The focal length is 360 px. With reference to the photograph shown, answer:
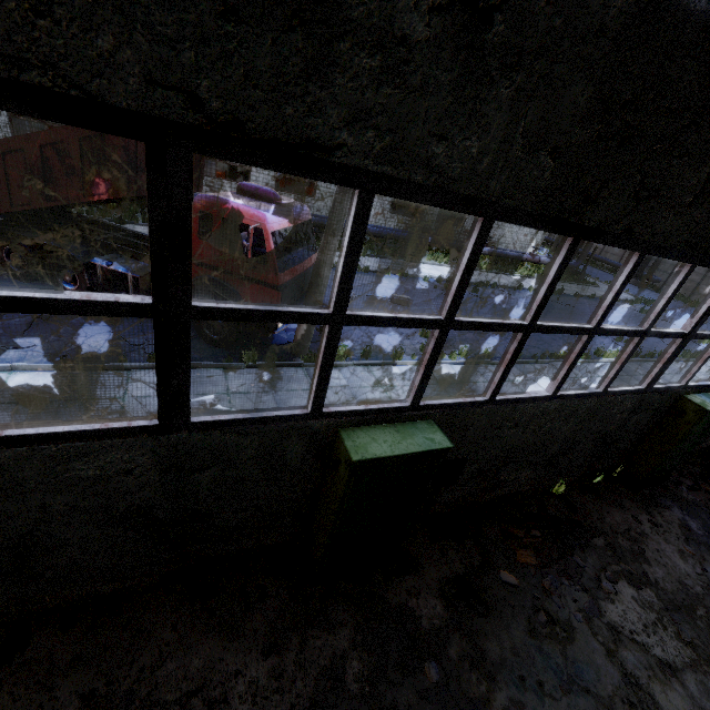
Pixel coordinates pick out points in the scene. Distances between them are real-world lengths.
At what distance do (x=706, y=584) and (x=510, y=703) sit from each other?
505 centimetres

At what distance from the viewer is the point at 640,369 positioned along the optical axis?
15891 millimetres

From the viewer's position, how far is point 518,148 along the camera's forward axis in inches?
118

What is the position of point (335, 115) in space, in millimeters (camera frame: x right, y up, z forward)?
(-130, 1599, 2375)

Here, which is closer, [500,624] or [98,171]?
[500,624]

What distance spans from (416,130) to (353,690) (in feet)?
18.7

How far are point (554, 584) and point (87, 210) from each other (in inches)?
825

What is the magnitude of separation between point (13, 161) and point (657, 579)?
51.9 ft

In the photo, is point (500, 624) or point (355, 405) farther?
point (500, 624)

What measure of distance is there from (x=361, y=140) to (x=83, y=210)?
18927 millimetres

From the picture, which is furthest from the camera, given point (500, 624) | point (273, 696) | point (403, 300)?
point (403, 300)

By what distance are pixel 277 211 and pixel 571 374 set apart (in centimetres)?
1210

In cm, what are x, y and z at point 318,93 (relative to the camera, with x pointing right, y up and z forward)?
(-23, 167, 228)

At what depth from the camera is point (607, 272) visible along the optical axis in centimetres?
4275

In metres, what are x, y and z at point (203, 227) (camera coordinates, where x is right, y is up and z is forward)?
(-7.81, 6.55, 18.31)

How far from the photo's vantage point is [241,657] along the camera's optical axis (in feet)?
13.4

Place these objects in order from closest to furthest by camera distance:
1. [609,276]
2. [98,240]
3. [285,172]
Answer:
[285,172] < [98,240] < [609,276]

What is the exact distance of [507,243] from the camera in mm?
34031

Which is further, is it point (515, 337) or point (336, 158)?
point (515, 337)

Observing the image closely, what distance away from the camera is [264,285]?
8.23 metres

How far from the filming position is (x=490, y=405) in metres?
5.04

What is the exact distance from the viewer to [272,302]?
27.5 feet

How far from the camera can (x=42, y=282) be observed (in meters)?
10.3
